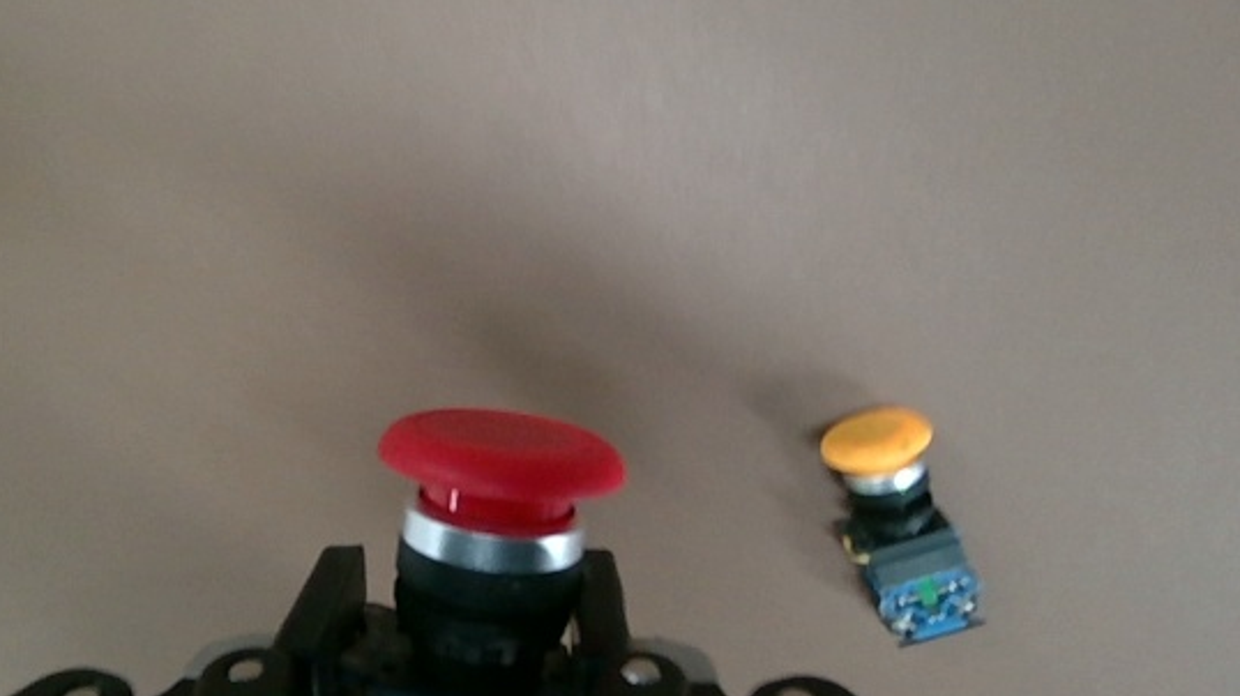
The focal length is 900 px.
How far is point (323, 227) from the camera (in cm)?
35.1
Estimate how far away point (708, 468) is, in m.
0.350
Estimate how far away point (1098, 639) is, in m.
0.345
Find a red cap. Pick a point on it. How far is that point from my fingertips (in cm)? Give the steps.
Where the fingertips would meet: pixel (472, 604), depth: about 16.4 cm
Red cap: pixel (498, 457), depth: about 14.4 cm
Forward = object depth - fingertip depth = 14.4 - 16.4 = -2.0 cm
Right of the fingertips: about 0.6 cm
Down from the fingertips: about -3.1 cm
Straight-line distance = sqrt(forward^2 + right^2 + down^2) = sqrt((-2.0)^2 + 0.6^2 + (-3.1)^2) = 3.7 cm
